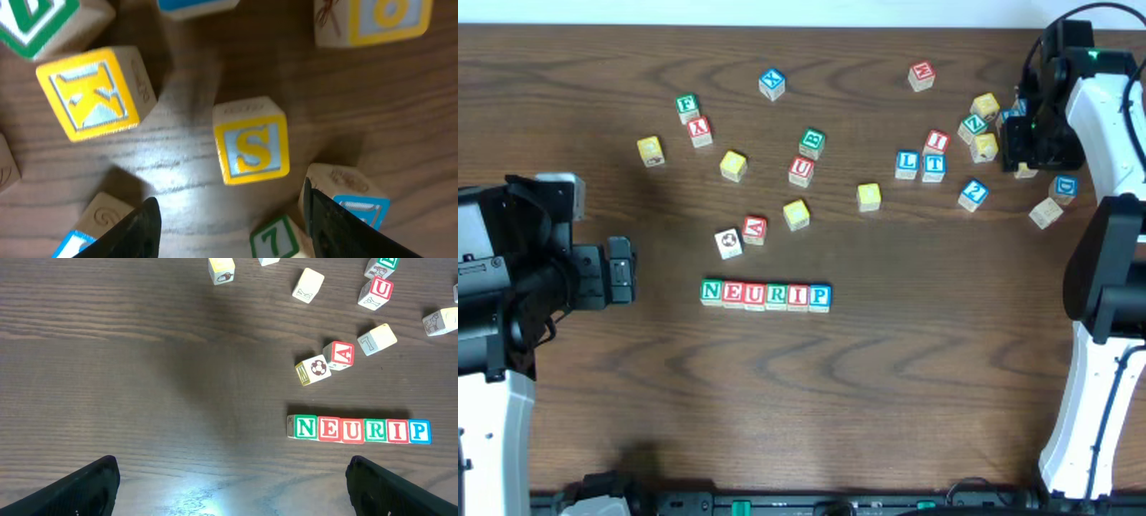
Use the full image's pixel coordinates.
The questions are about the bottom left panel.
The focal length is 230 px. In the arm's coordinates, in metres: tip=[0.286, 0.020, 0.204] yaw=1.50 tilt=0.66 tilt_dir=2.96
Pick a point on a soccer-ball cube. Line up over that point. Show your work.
Soccer-ball cube: at (315, 370)
Spot straight below the gripper: (216, 445)
Offset right in the picture ≈ 0.124 m
Offset up in the picture ≈ 0.095 m
Picture right, in the arm's axes = (cos(yaw), sin(yaw)) = (cos(1.50), sin(1.50)) = (0.071, 0.997)
Picture up, in the arm's axes = (-sin(yaw), cos(yaw)) = (-0.997, 0.071)
Move = offset right * picture right + offset up * picture up = 0.124 * (0.071, 0.997) + 0.095 * (-0.997, 0.071) = (-0.086, 0.130) m
New position = tip + move = (0.286, 0.020) + (-0.086, 0.130) = (0.200, 0.150) m
Distance to move = sqrt((-0.086)^2 + 0.130^2) = 0.156 m
Already lined up (within 0.02 m)? 0.156 >= 0.02, so no
